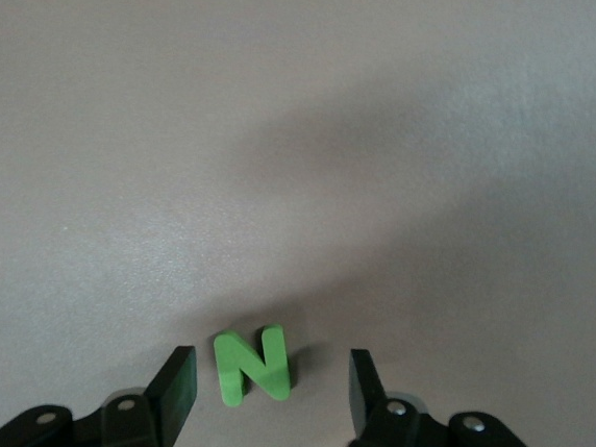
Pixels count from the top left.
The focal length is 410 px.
what is distance between the spot at (x=562, y=236) and the spot at (x=463, y=207)
Give it in centimeters.
4.5

how far away is the spot at (x=463, y=207) from the camera in this shot
Give it in centimeters.
17.4

Find the distance between the spot at (x=206, y=314) and the camera. Give it in centimeters.
17.7

